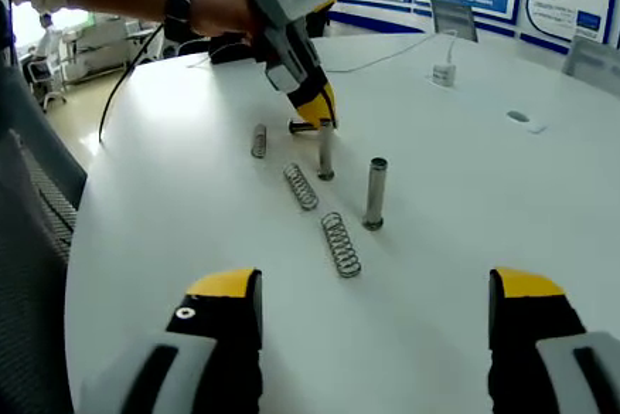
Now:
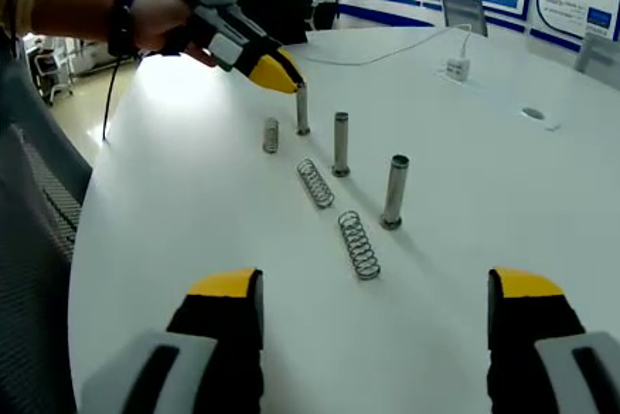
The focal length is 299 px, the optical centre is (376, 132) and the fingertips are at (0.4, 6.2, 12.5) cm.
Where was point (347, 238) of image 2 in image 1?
[329, 238]
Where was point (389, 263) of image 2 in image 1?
[371, 262]
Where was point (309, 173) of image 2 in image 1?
[295, 177]
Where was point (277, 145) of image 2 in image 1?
[265, 150]
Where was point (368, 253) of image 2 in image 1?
[350, 252]
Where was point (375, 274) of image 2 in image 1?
[356, 272]
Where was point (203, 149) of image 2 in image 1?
[195, 154]
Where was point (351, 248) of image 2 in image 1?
[333, 248]
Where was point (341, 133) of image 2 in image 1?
[326, 139]
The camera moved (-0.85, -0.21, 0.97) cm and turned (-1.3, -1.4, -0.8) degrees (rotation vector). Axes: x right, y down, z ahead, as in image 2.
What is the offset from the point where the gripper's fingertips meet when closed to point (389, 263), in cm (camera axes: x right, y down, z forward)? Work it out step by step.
Same point in image 1: (371, 262)
Lens distortion: too large to triangulate
Estimated depth ~ 18.4 cm
Right of the camera ~ 0.9 cm
Down from the camera ~ 8.7 cm
From the fingertips = (right, down, depth) - fingertips = (0.9, 8.7, 18.4) - (0.4, 6.2, 12.5) = (0.5, 2.5, 5.9) cm
Between the fingers? no
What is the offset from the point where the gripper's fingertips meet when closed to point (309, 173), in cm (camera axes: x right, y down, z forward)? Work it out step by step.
Same point in image 1: (295, 177)
Lens distortion: small
Without the rotation = (295, 177) rotated by (1.3, 1.4, 0.8) degrees = (302, 169)
Parallax in x = 302 - 309 = -7 px, too small to triangulate
Estimated depth ~ 25.2 cm
Right of the camera ~ -5.8 cm
Down from the camera ~ 3.6 cm
From the fingertips = (right, down, depth) - fingertips = (-5.8, 3.6, 25.2) - (0.4, 6.2, 12.5) = (-6.2, -2.6, 12.7) cm
Between the fingers? no
